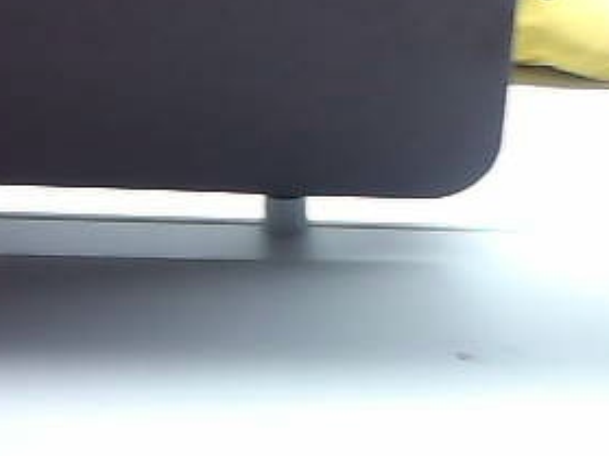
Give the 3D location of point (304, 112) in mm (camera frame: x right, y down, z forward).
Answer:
(0, -52, 449)

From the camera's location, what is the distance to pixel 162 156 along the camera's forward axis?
46.7cm

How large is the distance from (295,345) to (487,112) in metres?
0.134

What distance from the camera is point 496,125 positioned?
1.468ft

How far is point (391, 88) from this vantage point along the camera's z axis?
1.441 ft

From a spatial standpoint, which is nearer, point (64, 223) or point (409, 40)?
point (409, 40)

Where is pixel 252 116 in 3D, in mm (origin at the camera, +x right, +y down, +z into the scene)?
(-24, -50, 452)

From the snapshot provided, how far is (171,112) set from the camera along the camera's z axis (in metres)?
0.454

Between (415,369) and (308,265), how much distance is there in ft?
0.296

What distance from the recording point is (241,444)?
0.378m

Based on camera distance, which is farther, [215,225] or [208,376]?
[215,225]

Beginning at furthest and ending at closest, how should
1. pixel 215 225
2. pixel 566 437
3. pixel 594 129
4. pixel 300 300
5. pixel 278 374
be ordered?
pixel 594 129, pixel 215 225, pixel 300 300, pixel 278 374, pixel 566 437

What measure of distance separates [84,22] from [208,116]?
0.066m

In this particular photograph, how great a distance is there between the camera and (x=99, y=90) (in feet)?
1.478

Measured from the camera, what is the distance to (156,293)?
1.516ft

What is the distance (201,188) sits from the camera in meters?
0.476

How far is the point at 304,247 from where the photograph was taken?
1.607 feet

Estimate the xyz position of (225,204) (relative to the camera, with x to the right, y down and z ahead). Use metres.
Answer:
(-0.040, -0.013, 0.526)

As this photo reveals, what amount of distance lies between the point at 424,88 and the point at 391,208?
9.6cm

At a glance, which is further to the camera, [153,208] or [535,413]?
[153,208]

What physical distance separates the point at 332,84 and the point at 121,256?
0.438 feet

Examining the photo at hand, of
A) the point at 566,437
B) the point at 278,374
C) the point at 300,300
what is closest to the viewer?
the point at 566,437

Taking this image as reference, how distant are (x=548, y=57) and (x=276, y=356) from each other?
335 mm
